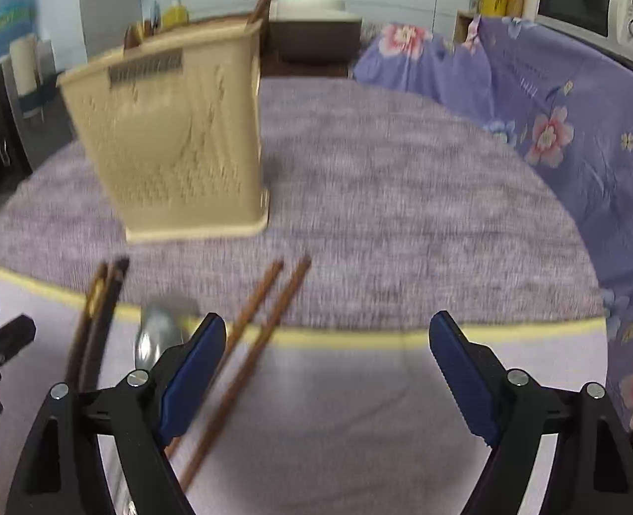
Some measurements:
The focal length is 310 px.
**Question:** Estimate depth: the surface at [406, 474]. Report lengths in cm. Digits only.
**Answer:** 12.5

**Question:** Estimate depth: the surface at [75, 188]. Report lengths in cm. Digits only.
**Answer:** 30.7

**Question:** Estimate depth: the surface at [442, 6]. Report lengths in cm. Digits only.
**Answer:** 83.0

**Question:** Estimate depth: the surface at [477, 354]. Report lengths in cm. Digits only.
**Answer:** 8.3

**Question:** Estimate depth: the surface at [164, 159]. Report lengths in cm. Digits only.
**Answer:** 18.6

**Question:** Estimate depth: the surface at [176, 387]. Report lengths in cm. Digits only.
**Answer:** 6.9

